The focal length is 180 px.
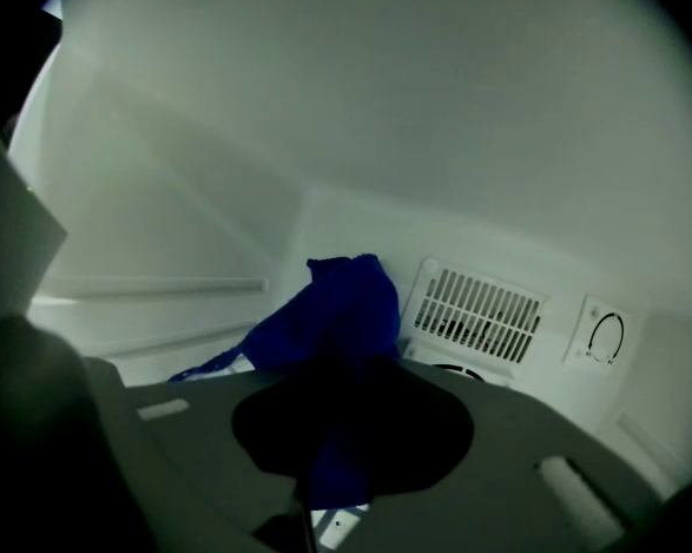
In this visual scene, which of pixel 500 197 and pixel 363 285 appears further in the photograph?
pixel 363 285

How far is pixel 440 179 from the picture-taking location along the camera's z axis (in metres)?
0.077

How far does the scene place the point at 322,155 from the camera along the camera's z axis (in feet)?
0.293

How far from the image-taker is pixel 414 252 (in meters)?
0.120

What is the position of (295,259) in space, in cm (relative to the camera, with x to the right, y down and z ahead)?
(-4.7, -1.5, 16.2)

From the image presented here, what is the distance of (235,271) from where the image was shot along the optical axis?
0.127 m

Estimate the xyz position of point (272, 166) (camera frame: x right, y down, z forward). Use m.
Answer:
(-0.053, -0.078, 0.110)

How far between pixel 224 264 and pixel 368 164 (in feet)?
0.388

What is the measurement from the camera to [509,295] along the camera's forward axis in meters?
0.092

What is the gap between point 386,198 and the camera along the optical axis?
122mm

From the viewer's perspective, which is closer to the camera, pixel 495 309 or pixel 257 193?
pixel 495 309

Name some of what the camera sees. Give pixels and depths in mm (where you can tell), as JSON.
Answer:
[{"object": "dial", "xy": [605, 337]}, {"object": "vent", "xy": [479, 313], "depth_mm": 102}, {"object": "ledge", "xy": [155, 284]}]

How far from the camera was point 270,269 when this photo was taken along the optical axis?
0.157 metres

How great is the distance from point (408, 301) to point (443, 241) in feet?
0.162

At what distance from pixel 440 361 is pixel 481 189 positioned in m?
0.110

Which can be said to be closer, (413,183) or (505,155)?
(505,155)

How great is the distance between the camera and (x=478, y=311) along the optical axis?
0.334 feet

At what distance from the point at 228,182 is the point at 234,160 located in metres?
0.014
